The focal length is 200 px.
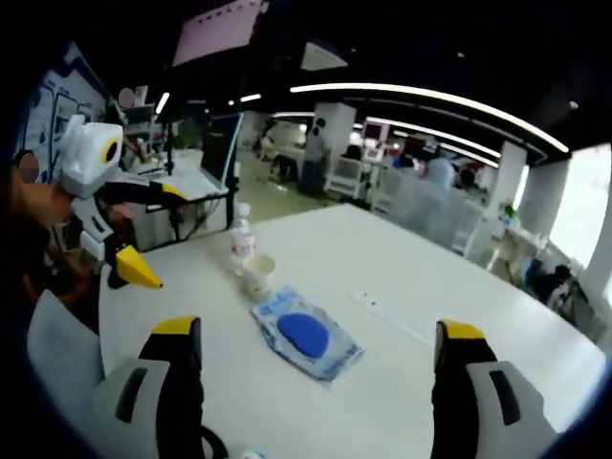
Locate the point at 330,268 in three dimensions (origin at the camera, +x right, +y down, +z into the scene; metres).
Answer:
(0.043, 0.101, 0.569)

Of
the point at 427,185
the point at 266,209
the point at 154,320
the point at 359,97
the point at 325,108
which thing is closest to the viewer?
the point at 154,320

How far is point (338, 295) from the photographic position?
46.9 cm

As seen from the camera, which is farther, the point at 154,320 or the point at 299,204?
the point at 299,204

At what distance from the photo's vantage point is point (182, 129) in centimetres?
385.5

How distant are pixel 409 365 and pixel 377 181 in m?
3.682

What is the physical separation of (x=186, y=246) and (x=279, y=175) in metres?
4.063

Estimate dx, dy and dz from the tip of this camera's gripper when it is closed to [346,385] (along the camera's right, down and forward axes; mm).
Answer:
(41, 199, 136)

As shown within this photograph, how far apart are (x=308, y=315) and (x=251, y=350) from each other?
137 mm

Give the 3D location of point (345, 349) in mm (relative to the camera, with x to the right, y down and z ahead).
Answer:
(55, 212, 322)

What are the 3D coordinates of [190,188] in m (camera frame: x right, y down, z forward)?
(-0.419, -0.148, 0.579)

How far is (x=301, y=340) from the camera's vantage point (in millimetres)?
329

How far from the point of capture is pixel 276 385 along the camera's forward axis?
249 millimetres

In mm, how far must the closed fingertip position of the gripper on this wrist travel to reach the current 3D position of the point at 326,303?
332

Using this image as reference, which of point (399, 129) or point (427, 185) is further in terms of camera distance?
point (399, 129)

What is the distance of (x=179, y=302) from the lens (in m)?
0.348

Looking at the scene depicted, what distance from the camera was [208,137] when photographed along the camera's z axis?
2.343 ft

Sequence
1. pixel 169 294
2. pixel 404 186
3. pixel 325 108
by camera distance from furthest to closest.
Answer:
pixel 325 108 > pixel 404 186 > pixel 169 294

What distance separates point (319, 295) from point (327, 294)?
19 millimetres

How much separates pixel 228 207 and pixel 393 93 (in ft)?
17.117

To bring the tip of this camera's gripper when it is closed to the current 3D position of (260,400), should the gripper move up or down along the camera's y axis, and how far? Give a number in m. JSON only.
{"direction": "down", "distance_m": 0.197}

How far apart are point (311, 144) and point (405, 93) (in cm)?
297.2

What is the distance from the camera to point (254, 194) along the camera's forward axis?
11.230 ft

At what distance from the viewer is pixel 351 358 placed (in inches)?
11.72

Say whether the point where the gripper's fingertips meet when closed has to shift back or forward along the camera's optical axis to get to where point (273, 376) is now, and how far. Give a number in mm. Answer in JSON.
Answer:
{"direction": "forward", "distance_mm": 136}

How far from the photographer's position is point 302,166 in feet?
12.212
